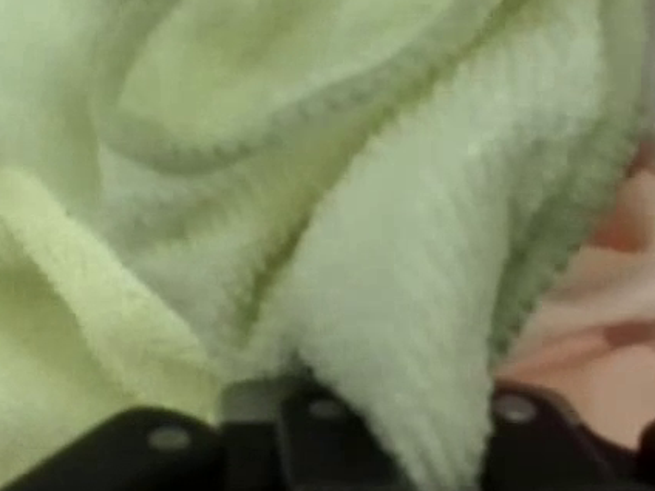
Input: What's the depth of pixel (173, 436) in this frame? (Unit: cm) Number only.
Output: 12
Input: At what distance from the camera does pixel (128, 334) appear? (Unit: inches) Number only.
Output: 6
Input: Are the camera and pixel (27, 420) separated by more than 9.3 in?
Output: No
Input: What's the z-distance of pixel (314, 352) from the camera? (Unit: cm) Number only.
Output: 14
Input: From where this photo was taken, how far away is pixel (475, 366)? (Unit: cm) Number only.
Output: 13
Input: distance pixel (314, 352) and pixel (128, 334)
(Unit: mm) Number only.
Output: 28
